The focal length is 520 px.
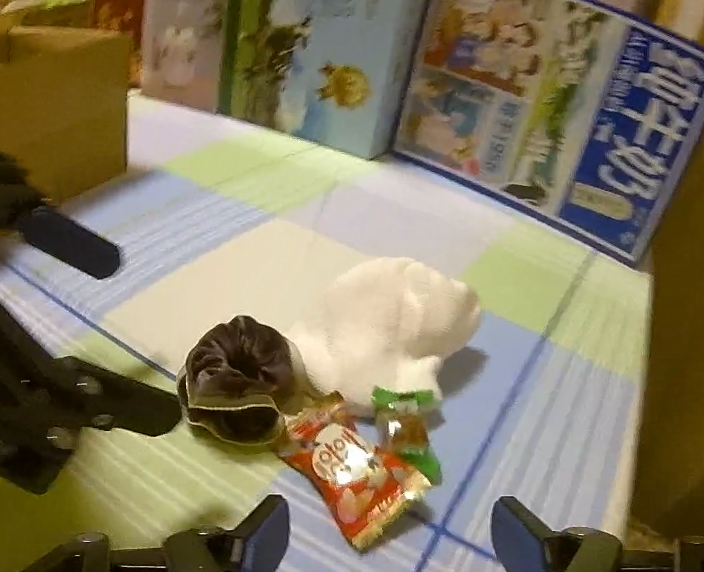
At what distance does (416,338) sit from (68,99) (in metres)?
0.323

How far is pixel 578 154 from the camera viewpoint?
1.475 feet

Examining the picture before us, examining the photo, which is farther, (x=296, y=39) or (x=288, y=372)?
(x=296, y=39)

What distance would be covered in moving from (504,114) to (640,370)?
274mm

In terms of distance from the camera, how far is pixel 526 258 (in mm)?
426

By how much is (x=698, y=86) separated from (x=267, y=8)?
420mm

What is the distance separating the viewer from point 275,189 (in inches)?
17.85

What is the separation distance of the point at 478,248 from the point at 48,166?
0.356 meters

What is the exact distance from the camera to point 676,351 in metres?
0.564

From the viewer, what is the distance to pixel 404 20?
45.7cm

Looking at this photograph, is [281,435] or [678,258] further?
[678,258]

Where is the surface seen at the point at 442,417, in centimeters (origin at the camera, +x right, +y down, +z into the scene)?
(4.7, 6.8, 26.6)

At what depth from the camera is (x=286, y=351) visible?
0.242m

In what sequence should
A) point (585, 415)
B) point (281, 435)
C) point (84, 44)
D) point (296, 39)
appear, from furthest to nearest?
point (296, 39) > point (84, 44) > point (585, 415) > point (281, 435)

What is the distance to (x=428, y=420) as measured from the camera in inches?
10.34

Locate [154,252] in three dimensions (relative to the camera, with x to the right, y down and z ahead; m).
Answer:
(-0.138, -0.027, 0.351)

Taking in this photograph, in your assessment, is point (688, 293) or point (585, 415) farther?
point (688, 293)

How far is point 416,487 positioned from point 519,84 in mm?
394

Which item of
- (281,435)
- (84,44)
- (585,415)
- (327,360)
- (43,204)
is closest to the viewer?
(43,204)

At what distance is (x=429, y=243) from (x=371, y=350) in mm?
178

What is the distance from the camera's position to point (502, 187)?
50.6cm

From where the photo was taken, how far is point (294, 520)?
0.672ft

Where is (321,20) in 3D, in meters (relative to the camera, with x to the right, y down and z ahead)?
(-0.034, -0.270, 0.483)
